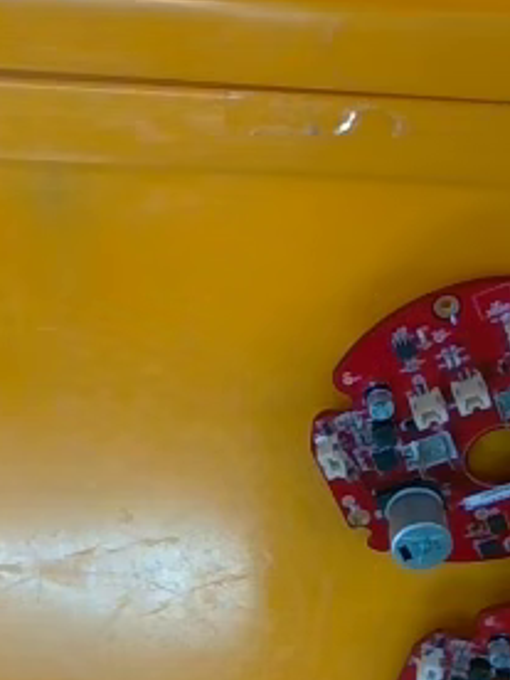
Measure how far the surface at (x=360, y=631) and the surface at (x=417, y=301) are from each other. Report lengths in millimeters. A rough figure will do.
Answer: 108 mm.
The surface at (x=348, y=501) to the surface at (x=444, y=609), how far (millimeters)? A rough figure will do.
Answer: 52 mm.
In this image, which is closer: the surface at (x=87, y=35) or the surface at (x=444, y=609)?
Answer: The surface at (x=87, y=35).
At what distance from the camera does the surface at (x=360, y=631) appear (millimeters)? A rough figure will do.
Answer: 290 mm.
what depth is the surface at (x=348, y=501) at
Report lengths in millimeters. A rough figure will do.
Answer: 263 mm.
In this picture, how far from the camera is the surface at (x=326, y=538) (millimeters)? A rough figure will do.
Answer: 277 mm.
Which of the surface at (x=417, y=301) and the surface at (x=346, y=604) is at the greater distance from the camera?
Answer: The surface at (x=346, y=604).
